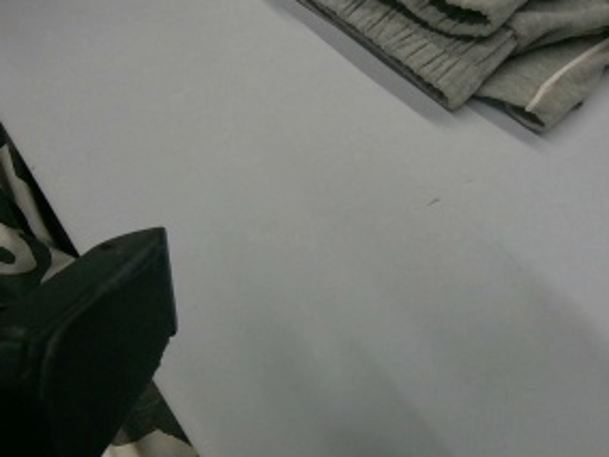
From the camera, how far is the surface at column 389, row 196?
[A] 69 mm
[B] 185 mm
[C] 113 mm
[B] 185 mm
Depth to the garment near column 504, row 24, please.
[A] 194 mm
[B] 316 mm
[A] 194 mm
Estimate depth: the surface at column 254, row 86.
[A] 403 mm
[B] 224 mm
[B] 224 mm
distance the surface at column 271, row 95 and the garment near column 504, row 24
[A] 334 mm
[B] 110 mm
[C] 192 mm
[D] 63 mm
[B] 110 mm
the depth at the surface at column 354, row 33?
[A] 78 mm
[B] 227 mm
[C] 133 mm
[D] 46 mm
[B] 227 mm
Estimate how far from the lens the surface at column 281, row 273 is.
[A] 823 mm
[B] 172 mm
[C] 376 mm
[B] 172 mm
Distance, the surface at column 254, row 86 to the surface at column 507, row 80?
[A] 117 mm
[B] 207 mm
[A] 117 mm
